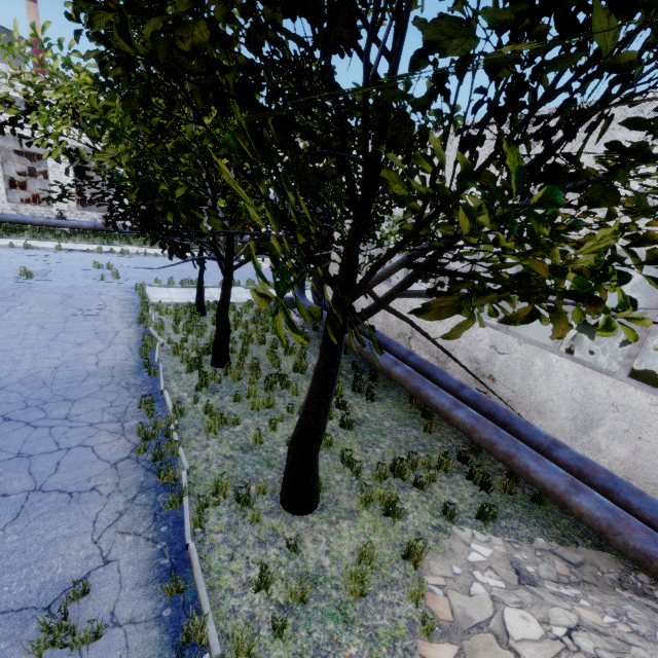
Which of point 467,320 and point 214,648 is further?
point 214,648

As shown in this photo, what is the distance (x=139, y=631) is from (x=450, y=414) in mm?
6527

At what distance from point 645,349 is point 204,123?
10.4 metres

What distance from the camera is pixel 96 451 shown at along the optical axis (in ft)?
21.1

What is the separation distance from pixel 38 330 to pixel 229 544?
33.8ft

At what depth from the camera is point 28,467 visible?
5.89 meters

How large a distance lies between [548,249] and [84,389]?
990 cm

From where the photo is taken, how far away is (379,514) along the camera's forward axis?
6.06 meters

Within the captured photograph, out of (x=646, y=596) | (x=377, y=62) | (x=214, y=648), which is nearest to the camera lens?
(x=377, y=62)

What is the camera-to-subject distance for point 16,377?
27.1 feet

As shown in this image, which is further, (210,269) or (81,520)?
(210,269)

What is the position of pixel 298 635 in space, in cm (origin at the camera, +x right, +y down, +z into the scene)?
(-38, 389, 417)

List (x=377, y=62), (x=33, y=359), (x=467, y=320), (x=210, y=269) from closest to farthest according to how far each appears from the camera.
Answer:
(x=467, y=320) < (x=377, y=62) < (x=33, y=359) < (x=210, y=269)

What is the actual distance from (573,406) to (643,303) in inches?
429

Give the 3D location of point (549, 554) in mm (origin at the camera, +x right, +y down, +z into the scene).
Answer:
(3873, 3963, 5777)

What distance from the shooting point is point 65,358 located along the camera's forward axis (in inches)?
372

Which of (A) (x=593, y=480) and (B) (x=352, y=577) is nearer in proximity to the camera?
(B) (x=352, y=577)

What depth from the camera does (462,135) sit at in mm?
2590

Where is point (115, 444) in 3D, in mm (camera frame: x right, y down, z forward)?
(-4339, 2352, 6691)

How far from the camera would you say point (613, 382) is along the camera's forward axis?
678 cm

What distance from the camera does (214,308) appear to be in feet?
49.5

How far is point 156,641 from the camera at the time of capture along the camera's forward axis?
3920 millimetres

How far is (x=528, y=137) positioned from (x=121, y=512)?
7.05m
